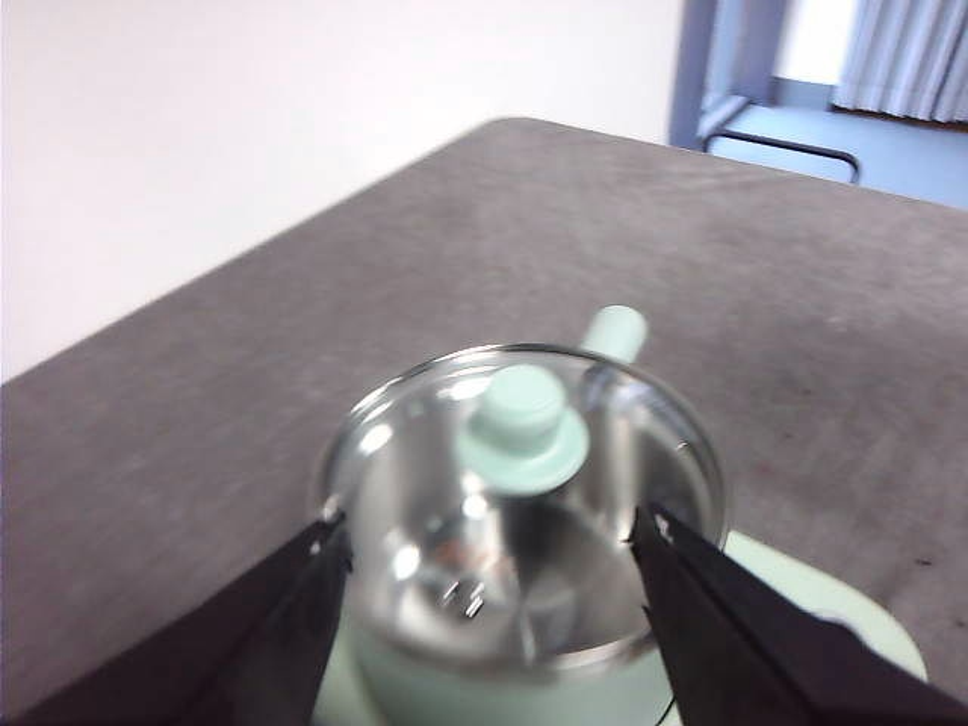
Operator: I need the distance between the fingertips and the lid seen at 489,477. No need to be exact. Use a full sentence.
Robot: The Euclidean distance from the gripper fingertips to the lid seen at 489,477 is 126 mm.
